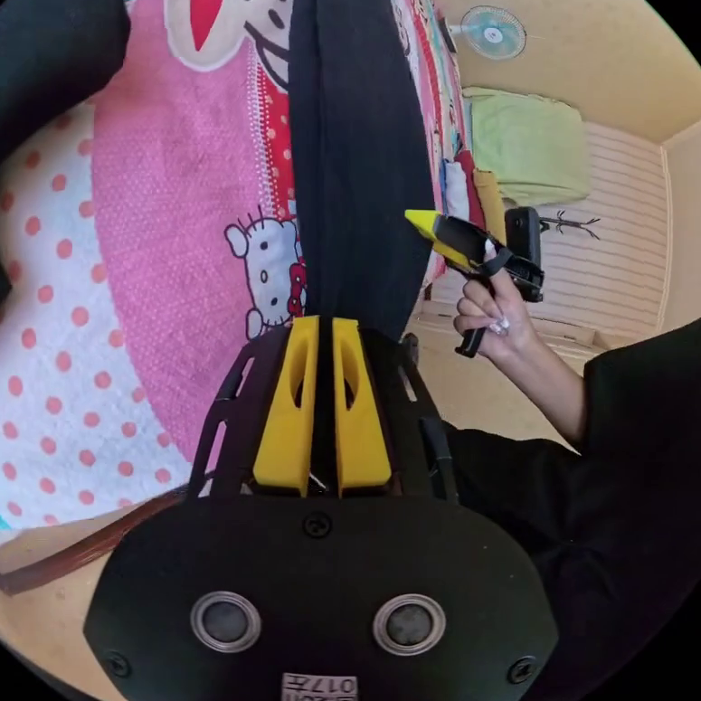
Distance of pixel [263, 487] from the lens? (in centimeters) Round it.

6cm

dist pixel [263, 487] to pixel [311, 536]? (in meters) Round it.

0.02m

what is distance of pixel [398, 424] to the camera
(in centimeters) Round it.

8cm

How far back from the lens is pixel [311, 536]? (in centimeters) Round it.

5cm

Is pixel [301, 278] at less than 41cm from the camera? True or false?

true

